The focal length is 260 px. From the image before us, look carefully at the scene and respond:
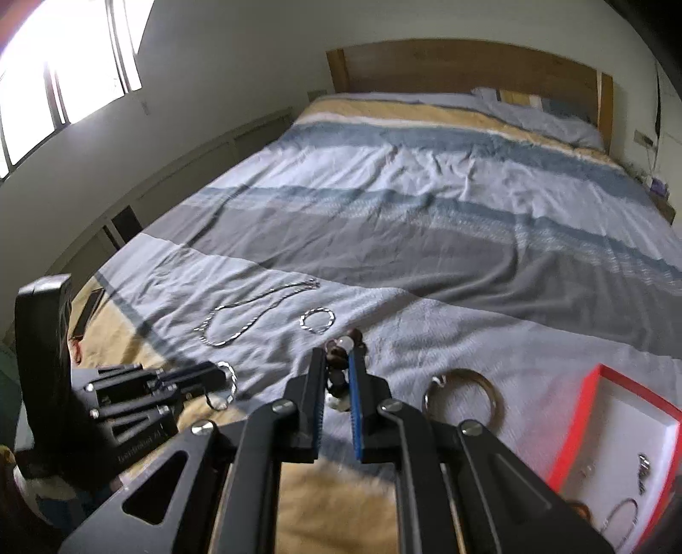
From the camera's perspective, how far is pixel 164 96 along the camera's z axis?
882 millimetres

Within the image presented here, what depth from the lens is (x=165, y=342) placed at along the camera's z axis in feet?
1.040

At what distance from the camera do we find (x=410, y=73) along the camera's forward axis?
1127mm

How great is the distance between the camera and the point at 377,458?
0.214 feet

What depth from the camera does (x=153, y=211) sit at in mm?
1107

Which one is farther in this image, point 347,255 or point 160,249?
point 160,249

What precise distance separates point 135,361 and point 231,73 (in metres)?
1.754

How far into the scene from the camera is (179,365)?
0.286 m

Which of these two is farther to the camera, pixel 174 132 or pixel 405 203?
pixel 174 132

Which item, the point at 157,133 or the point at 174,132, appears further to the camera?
the point at 174,132

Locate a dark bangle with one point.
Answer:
(462,393)

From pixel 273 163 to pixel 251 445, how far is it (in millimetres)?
890

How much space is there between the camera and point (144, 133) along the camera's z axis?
2.920 ft

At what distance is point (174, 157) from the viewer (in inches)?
43.57

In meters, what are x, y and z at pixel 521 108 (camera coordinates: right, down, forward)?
(0.926, -0.901, 0.833)

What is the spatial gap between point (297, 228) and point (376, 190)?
186 mm

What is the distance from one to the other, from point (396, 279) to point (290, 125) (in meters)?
2.000

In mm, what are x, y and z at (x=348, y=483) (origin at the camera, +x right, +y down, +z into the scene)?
(9, 165, 175)

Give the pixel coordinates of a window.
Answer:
[64, 64]

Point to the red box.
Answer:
(617,443)
